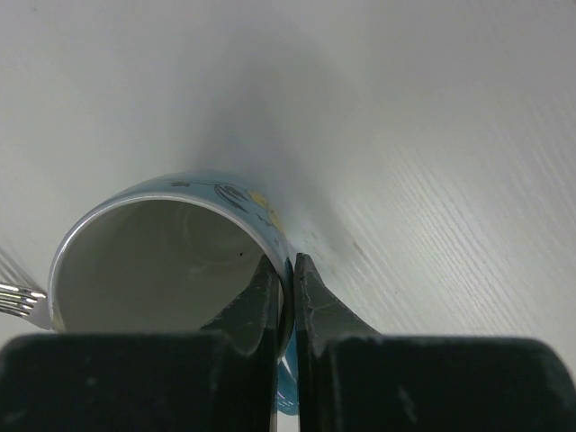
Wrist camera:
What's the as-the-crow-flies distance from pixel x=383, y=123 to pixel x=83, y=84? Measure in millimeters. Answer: 173 mm
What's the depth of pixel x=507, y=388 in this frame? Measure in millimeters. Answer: 31 mm
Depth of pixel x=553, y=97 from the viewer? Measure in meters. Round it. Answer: 0.19 m
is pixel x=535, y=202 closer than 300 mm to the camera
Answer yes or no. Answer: yes
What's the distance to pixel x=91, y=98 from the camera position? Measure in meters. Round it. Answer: 0.23 m
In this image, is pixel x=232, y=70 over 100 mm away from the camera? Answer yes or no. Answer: yes
